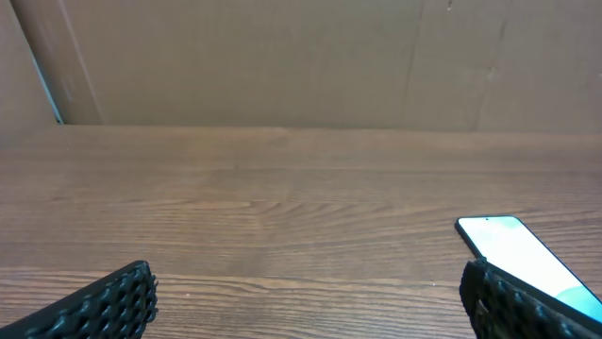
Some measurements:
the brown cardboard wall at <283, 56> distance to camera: 56.7 centimeters
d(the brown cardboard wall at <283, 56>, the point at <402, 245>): 40.0 centimeters
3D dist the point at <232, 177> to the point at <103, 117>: 40.3 centimeters
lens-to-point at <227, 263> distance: 31.4 centimeters
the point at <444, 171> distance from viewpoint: 47.1 centimeters
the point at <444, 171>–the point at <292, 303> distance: 32.4 centimeters
